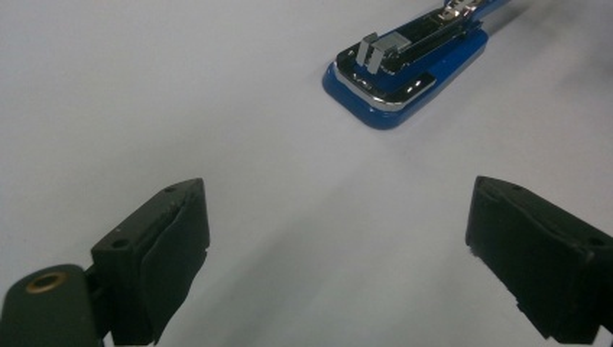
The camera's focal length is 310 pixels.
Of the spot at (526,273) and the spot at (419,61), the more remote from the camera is the spot at (419,61).
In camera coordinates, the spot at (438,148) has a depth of 0.180 m.
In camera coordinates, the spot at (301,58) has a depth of 0.210 m.
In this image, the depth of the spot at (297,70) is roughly 0.203 m.
